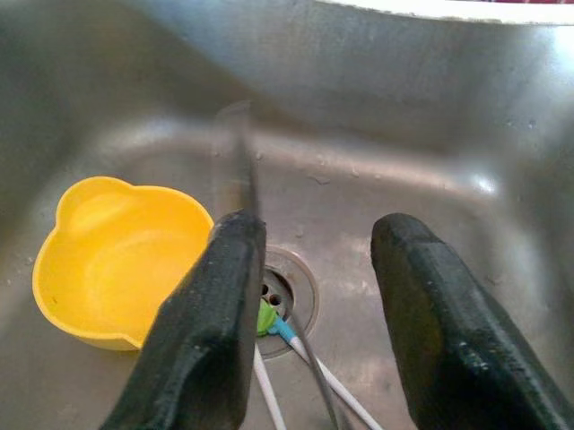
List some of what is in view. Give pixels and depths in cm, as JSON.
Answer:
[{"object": "yellow bowl", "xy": [121, 260], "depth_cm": 25.3}]

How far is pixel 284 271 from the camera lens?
26.9 cm

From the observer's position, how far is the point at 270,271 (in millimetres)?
269

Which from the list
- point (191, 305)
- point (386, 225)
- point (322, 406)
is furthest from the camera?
point (322, 406)

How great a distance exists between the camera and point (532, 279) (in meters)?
0.249

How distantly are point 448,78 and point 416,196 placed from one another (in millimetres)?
101

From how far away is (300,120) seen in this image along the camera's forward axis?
0.981 ft

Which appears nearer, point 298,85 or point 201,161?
point 298,85

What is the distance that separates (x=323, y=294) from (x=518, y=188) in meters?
0.162

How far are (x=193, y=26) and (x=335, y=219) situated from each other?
0.589 ft

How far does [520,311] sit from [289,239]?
17.0 centimetres

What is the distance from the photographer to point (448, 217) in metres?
0.293

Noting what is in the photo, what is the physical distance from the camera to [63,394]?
223 mm

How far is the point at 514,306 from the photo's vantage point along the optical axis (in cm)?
24.8

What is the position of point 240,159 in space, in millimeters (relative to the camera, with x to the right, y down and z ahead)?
(-41, -46, 325)

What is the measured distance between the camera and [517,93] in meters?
0.228

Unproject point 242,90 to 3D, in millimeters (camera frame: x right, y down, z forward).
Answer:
(-35, -95, 287)

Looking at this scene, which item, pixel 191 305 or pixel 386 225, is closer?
pixel 191 305
